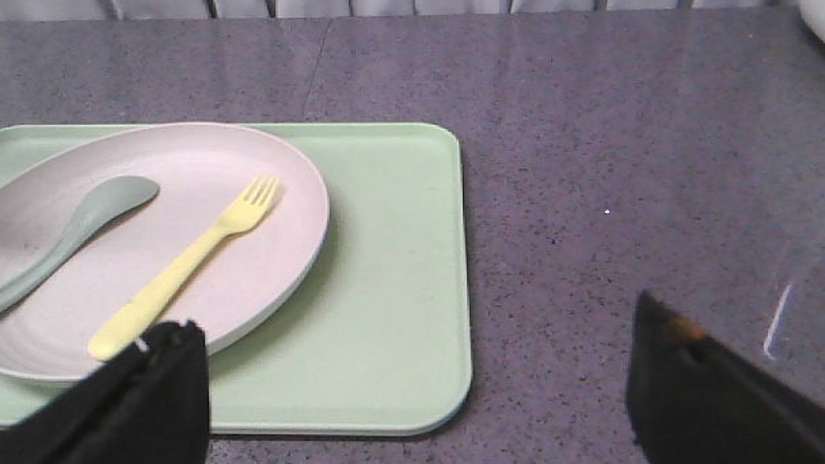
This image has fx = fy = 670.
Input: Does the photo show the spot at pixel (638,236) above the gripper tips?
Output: Yes.
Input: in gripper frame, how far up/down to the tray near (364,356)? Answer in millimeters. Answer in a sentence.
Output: The up/down move of the end effector in its own frame that lines it up with the tray near (364,356) is 141 mm down.
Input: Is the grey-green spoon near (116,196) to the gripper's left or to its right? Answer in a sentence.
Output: From the hand's current position, the grey-green spoon near (116,196) is to the left.
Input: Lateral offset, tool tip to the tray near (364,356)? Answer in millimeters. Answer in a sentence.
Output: In the left-right direction, the tray near (364,356) is displaced from the claw by 23 mm to the left.
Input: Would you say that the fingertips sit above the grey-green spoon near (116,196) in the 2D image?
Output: No.
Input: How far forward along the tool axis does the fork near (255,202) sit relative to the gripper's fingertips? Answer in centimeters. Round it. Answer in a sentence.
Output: The fork near (255,202) lies ahead of the gripper tips, along the gripper axis, by 32 cm.
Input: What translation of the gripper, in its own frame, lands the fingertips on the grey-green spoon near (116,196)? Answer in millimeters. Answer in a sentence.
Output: Using the gripper's own axes, the move from the fingertips to the grey-green spoon near (116,196) is 194 mm to the left, 95 mm down and 315 mm forward.
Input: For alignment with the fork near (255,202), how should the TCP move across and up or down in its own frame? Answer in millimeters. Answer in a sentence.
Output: To center the fork near (255,202) on the tool axis, the gripper moves 103 mm to the left and 101 mm down.
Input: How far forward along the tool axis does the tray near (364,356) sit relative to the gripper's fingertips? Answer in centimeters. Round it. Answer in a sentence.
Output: Along the tool axis, the tray near (364,356) sits beyond the tool tip by 20 cm.
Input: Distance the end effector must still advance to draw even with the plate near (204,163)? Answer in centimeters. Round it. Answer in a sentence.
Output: To be level with the plate near (204,163), the gripper must still advance 36 cm.
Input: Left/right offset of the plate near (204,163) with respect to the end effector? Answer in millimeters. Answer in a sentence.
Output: To line the gripper up with the plate near (204,163), it needs to move 147 mm to the left.
